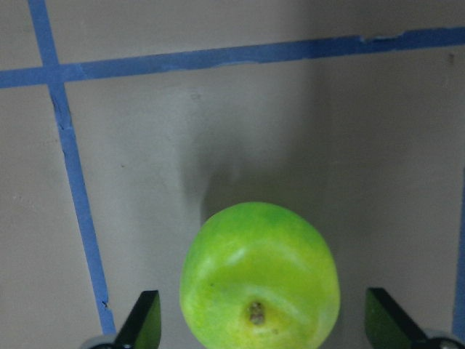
In the camera picture, the vertical way to aim at the lime-green apple near x=260, y=280 is up.
